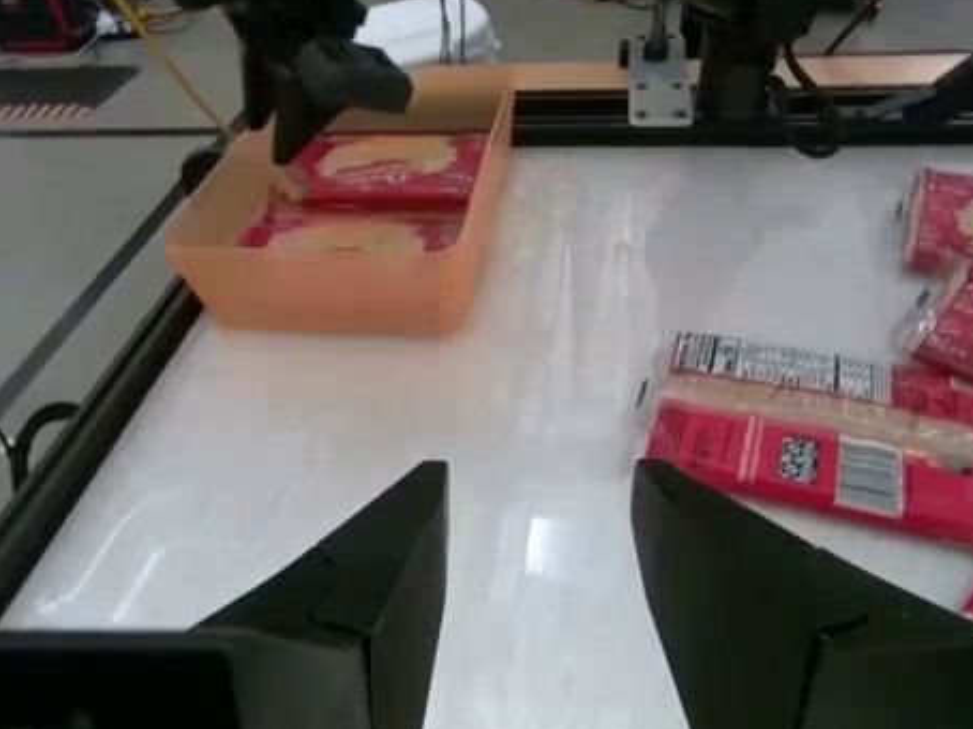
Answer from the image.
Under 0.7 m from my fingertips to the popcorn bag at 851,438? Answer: Yes.
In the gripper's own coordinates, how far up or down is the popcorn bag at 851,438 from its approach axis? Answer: 0.083 m down.
